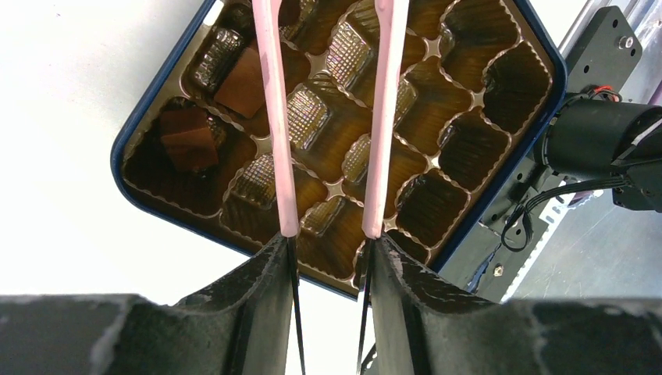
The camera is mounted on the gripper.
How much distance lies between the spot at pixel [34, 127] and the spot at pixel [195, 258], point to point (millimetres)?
roughly 103mm
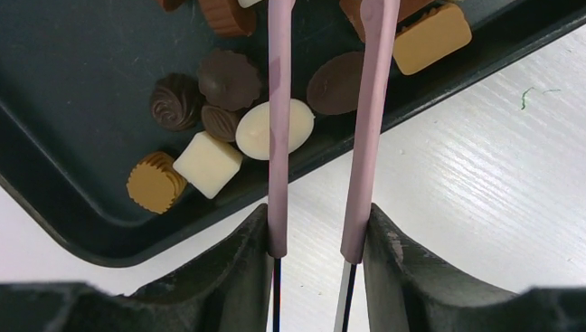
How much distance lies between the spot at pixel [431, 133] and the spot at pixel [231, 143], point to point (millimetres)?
roughly 103mm
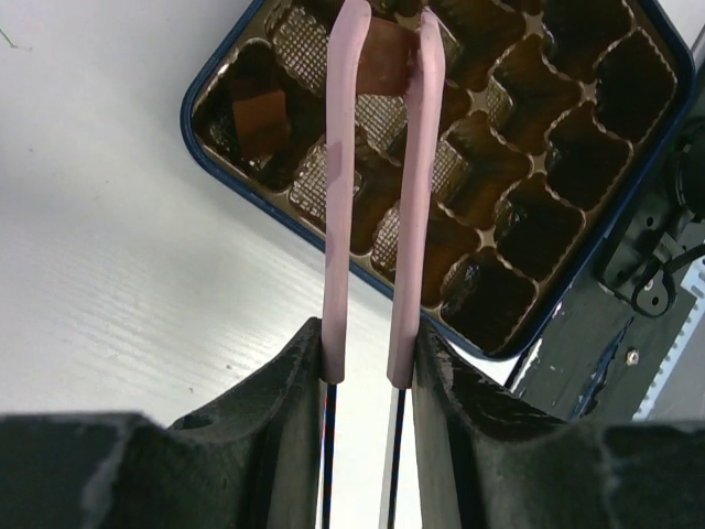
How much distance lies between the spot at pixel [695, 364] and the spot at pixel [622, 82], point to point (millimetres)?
roughly 237mm
